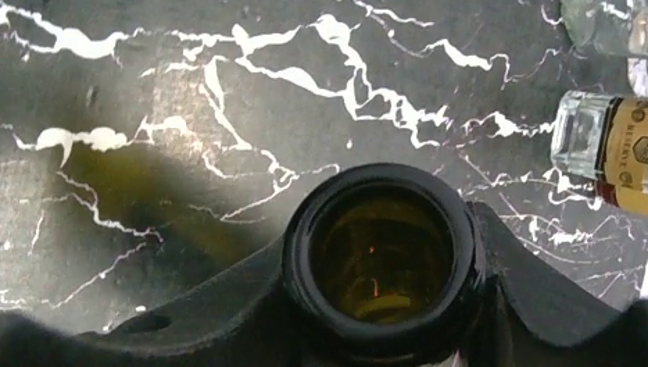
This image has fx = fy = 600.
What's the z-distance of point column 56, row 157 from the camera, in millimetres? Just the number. 223
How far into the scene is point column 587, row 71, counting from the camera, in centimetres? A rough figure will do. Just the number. 45
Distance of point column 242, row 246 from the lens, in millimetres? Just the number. 281
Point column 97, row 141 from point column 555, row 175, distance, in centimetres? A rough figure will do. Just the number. 34
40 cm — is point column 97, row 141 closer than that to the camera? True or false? True
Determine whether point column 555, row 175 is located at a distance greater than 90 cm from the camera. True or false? False
